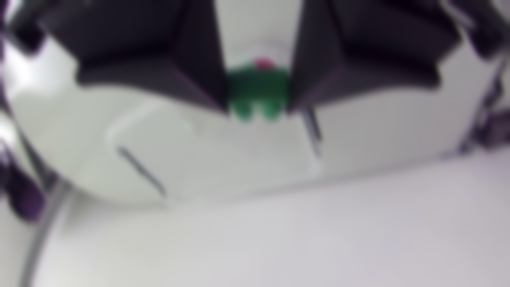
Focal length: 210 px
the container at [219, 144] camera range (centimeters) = 42.4
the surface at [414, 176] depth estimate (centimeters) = 46.2
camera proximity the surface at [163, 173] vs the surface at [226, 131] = surface at [163, 173]
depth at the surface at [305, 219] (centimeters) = 49.3
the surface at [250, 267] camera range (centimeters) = 43.7
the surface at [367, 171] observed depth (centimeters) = 51.5
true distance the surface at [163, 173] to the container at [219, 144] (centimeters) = 12.8
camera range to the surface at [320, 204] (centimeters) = 51.0
